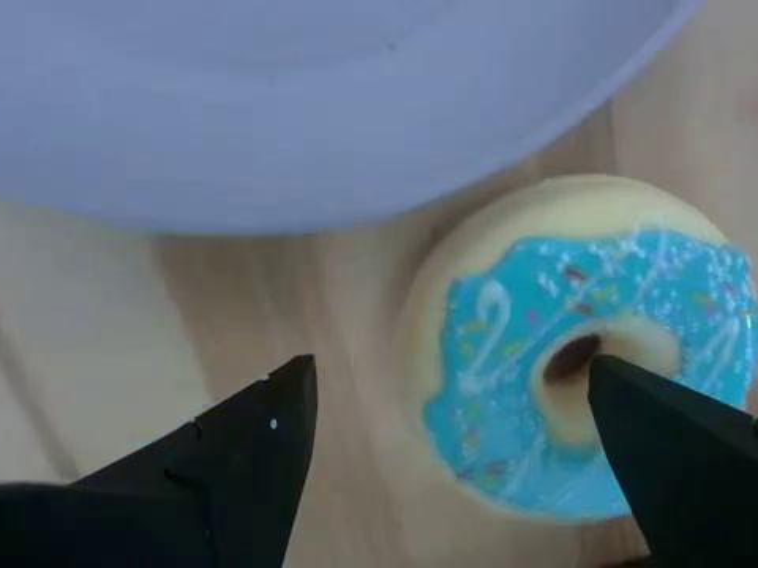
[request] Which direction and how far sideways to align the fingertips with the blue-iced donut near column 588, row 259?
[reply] About 2.4 cm right, I think.
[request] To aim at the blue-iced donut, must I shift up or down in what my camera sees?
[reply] Go up.
